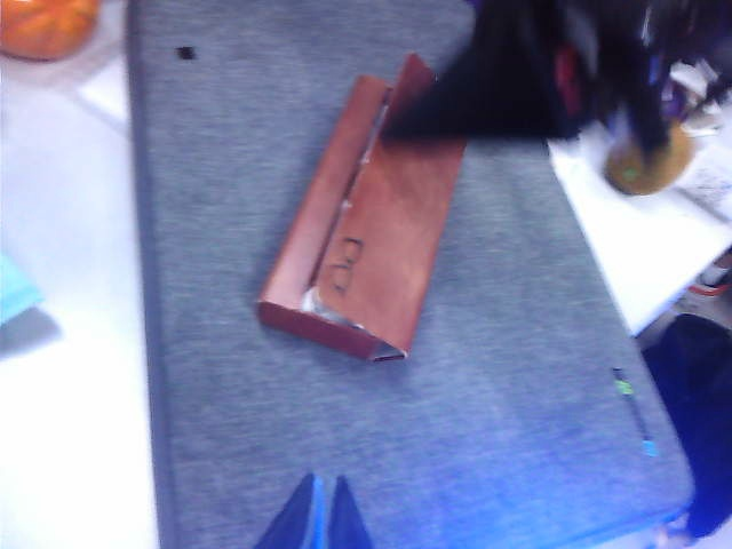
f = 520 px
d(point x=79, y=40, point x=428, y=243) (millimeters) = 254
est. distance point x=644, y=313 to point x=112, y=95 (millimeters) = 389
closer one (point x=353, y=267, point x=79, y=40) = point x=353, y=267
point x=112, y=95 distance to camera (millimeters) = 335
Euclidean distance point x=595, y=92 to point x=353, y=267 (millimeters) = 126
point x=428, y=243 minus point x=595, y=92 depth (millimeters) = 75
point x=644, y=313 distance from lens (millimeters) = 371
